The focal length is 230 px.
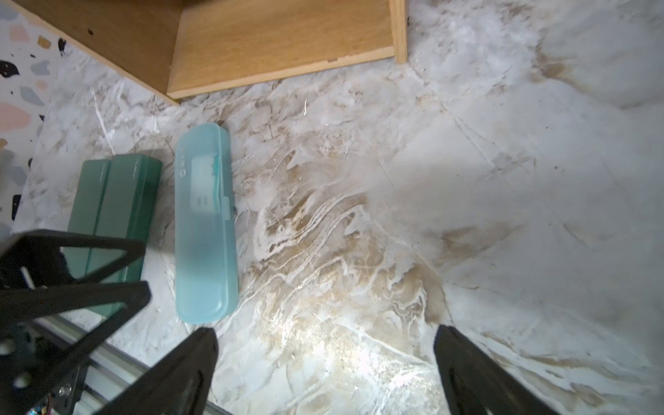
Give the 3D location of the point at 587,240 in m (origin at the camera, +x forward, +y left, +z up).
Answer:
(0.160, -0.180, -0.022)

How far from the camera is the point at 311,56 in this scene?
244mm

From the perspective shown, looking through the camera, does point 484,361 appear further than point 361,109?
No

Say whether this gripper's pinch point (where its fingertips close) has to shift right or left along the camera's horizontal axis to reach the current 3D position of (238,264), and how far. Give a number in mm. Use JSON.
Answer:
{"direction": "left", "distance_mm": 99}

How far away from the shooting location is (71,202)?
1.330 ft

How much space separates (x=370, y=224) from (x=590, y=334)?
0.16 m

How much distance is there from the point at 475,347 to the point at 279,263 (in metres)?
0.19

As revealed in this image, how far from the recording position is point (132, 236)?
0.972ft

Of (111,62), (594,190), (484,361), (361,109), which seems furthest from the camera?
(111,62)

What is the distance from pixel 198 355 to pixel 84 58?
679mm

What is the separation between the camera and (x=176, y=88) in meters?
0.32

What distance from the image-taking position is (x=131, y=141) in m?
0.37

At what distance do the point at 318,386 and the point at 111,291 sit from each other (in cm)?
17.7

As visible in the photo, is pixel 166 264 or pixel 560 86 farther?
pixel 166 264

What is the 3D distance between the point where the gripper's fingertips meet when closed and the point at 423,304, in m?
0.12

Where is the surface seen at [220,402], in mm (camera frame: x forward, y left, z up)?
(240, 110, -189)

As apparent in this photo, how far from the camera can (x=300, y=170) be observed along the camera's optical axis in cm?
25.0

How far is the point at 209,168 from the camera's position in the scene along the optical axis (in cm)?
27.4

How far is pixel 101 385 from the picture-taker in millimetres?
306

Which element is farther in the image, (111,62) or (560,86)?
(111,62)

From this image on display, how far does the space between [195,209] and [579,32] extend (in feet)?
1.26

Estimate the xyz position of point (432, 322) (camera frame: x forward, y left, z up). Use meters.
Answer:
(0.185, -0.084, -0.086)

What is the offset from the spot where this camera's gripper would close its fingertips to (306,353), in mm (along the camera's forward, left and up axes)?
(121, 19, -77)

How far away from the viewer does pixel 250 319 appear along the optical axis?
24.2cm

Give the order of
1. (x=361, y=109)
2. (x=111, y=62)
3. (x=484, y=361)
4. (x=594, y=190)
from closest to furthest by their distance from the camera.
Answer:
(x=484, y=361) < (x=594, y=190) < (x=361, y=109) < (x=111, y=62)

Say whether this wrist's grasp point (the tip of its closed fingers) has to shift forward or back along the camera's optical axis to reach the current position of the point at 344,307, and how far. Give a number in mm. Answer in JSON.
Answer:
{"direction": "forward", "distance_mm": 116}

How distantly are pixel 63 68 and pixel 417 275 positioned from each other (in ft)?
2.56
